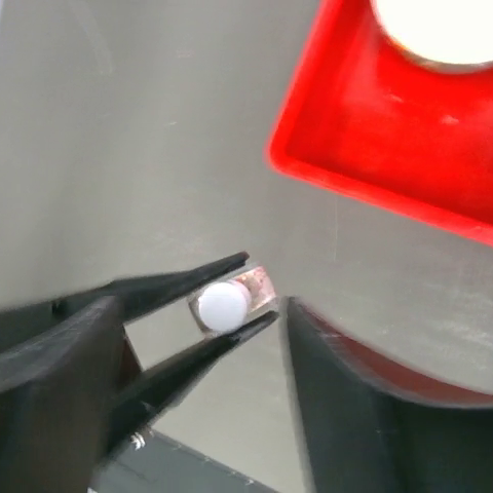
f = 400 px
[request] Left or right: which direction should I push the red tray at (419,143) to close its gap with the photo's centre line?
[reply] Left
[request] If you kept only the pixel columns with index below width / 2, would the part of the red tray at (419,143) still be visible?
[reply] No
